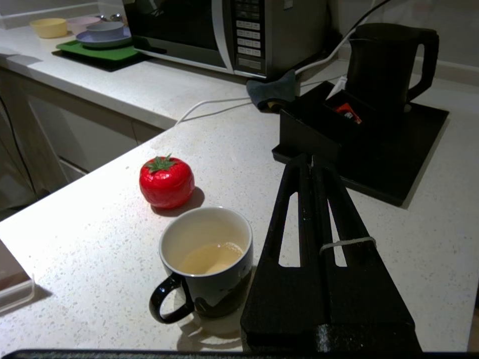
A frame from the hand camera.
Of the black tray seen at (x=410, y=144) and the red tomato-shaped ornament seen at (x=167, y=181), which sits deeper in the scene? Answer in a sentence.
The black tray, it's more distant.
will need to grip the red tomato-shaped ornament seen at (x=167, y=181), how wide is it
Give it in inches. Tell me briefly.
2.9 in wide.
